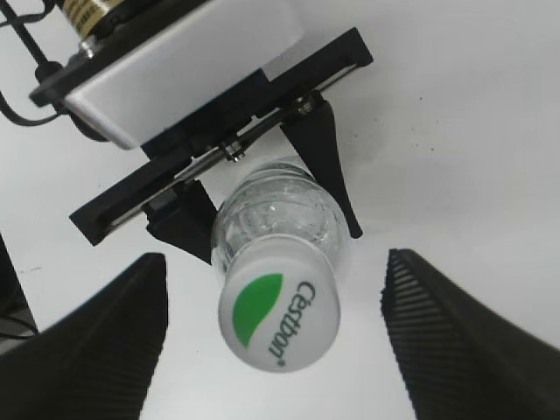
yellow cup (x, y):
not in the image
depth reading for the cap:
11 cm
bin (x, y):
not in view
